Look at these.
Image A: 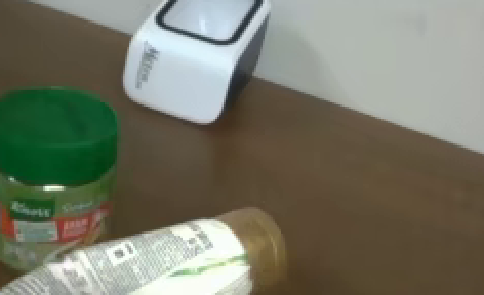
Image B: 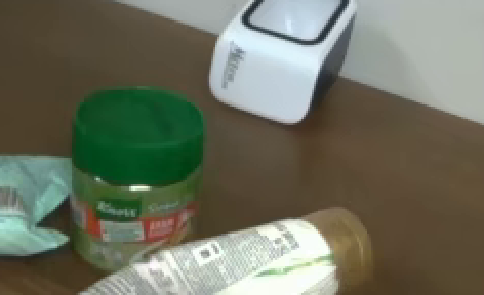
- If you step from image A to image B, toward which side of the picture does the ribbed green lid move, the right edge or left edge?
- right edge
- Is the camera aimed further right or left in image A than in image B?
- right
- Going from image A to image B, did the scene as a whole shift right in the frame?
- yes
